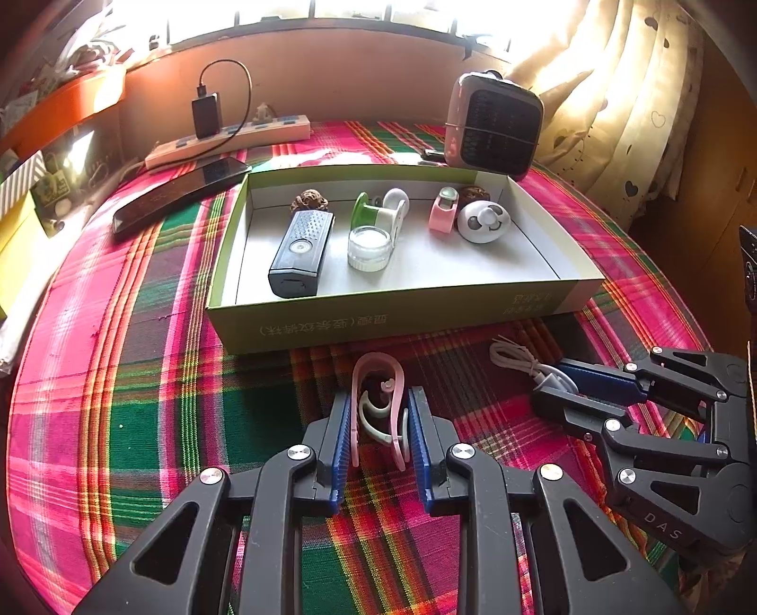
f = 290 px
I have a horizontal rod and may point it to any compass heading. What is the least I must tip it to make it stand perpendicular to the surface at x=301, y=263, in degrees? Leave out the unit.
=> 88
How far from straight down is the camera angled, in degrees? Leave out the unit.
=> 41
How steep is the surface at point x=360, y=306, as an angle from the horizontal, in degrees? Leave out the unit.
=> 90
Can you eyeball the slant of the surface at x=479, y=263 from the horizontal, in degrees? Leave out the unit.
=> 1
